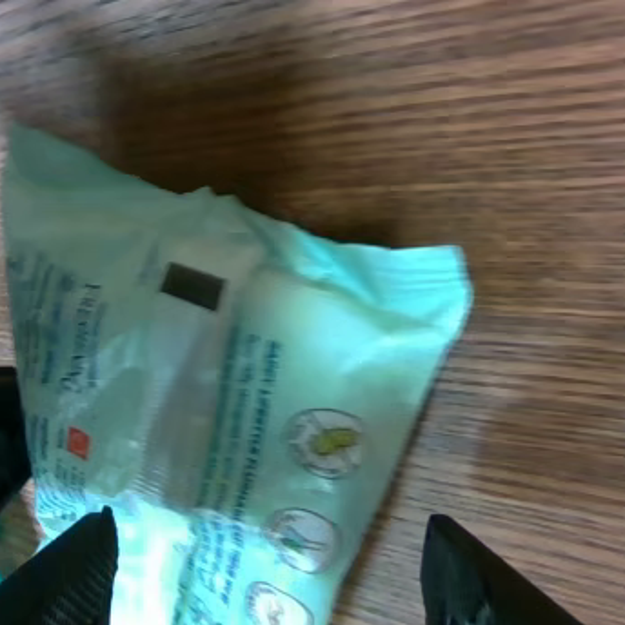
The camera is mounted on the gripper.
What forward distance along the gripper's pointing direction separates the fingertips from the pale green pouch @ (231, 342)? Close to 0.8 cm.
